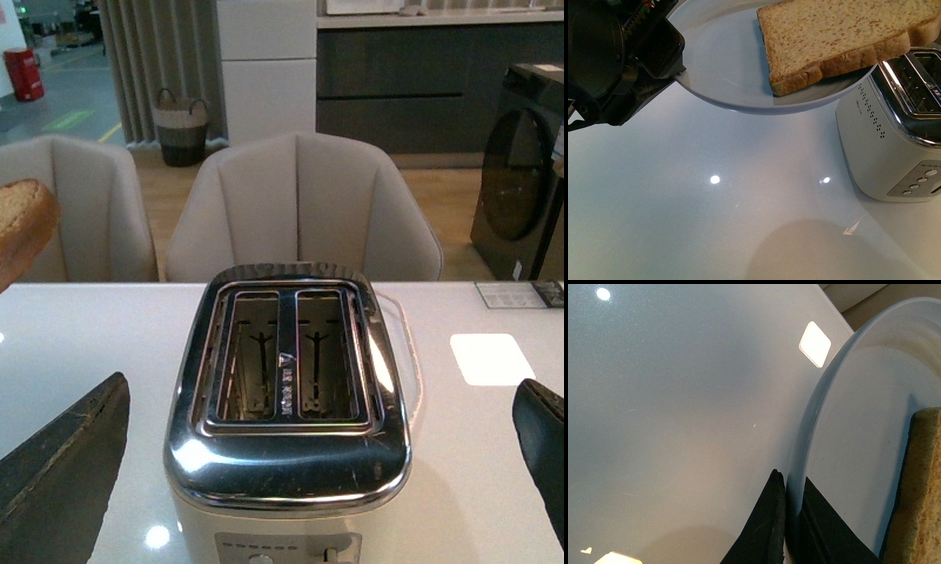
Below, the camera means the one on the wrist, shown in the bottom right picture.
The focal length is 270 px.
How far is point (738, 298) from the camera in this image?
1.419ft

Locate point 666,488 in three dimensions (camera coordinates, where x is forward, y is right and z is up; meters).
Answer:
(0.341, -0.111, -0.082)

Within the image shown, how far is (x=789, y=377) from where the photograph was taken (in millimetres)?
480

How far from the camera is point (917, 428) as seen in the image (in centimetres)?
15.0

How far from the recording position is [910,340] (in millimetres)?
143

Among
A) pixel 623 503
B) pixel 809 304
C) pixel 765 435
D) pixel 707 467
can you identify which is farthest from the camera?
pixel 809 304

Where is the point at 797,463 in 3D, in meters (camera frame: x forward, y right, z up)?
(0.087, 0.014, -0.013)

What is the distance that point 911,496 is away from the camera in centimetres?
13.2

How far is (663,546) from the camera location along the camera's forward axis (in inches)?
13.01

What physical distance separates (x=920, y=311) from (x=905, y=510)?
10.1 centimetres

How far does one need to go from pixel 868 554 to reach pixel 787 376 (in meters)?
0.432

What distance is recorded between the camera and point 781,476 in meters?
0.091

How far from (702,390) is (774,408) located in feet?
0.427

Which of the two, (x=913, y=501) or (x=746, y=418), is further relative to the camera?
(x=746, y=418)

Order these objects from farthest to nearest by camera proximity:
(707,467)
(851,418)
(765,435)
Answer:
(765,435) → (707,467) → (851,418)

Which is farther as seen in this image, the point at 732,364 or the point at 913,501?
the point at 732,364

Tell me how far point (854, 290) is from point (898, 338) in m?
0.605

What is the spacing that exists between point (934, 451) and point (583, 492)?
1.060 feet

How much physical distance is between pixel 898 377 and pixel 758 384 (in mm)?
306

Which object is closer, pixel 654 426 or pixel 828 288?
pixel 654 426

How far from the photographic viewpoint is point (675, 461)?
352 millimetres

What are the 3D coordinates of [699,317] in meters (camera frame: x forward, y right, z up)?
(0.390, -0.080, 0.155)

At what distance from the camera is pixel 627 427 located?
1.057 feet
